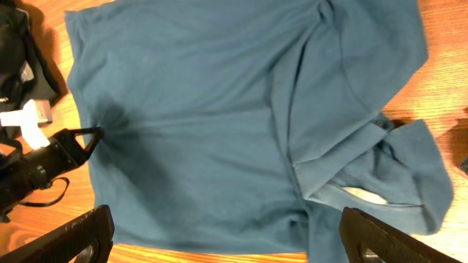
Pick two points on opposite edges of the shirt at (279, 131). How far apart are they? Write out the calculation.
Real size ≈ 53.3 cm
Endpoints: (105, 131), (429, 131)
Size in the image = 429 - 105 = 324 px
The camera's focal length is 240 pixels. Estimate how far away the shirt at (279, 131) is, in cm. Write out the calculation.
Distance = focal length · real size / size in the image = 240 · 53.3 / 324 = 39.5 cm
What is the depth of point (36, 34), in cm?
50.8
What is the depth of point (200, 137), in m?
0.405
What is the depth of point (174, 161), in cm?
43.0
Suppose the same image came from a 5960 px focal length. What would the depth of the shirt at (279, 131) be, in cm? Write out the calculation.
Distance = focal length · real size / size in the image = 5960 · 53.3 / 324 = 980.5 cm
